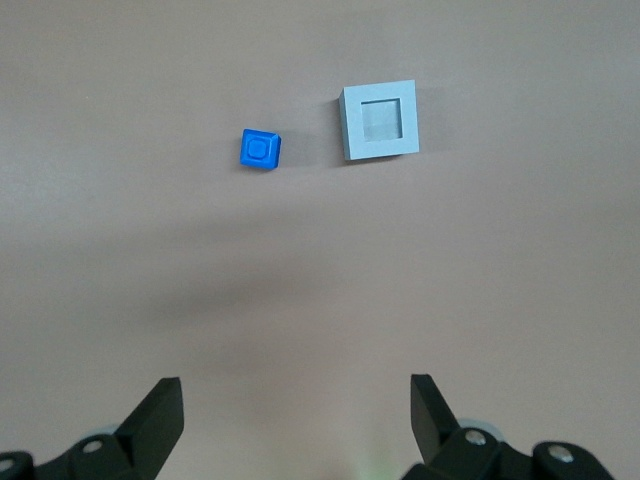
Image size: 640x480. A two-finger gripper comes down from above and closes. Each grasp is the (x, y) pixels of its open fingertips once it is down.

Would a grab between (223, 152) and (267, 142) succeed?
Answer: No

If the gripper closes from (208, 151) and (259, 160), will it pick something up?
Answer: No

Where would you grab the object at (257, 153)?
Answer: [[235, 146], [287, 154]]

